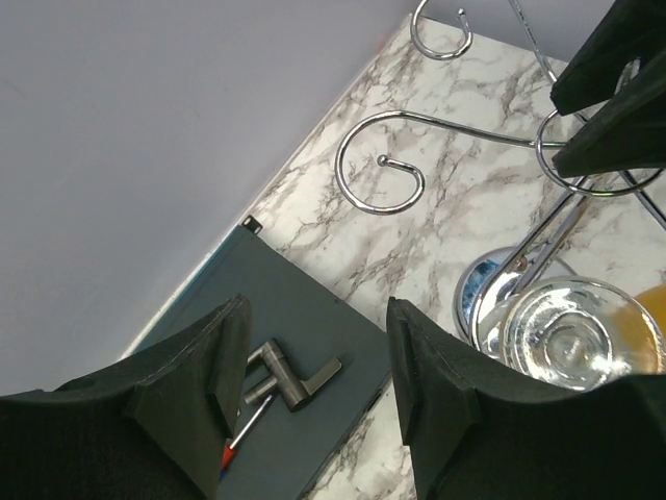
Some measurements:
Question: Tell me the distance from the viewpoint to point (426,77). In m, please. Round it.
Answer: The depth is 0.64 meters.

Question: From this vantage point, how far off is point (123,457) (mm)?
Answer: 62 millimeters from the camera.

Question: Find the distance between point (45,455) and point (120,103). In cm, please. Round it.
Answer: The distance is about 45 centimeters.

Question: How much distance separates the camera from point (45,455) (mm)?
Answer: Looks like 49 millimeters.

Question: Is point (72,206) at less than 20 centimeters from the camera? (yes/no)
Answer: No.

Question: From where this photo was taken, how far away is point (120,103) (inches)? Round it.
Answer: Point (120,103) sits about 16 inches away.

